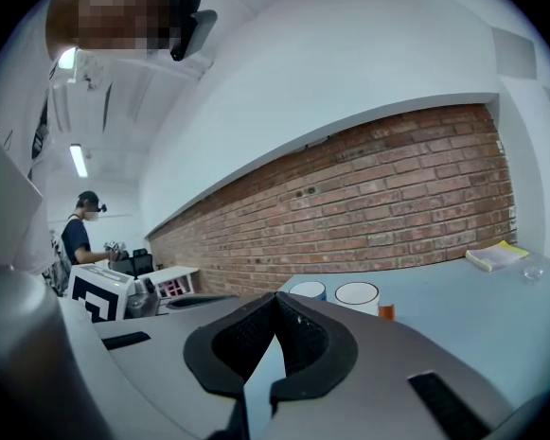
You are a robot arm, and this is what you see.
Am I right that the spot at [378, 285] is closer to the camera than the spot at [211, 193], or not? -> yes
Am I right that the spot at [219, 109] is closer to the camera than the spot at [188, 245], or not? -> yes
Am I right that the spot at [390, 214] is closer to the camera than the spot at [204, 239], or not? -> yes
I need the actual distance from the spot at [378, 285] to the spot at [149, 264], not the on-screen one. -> 370.7 cm
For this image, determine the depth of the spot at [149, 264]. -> 238.8 cm
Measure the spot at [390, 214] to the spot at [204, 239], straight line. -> 143.1 cm
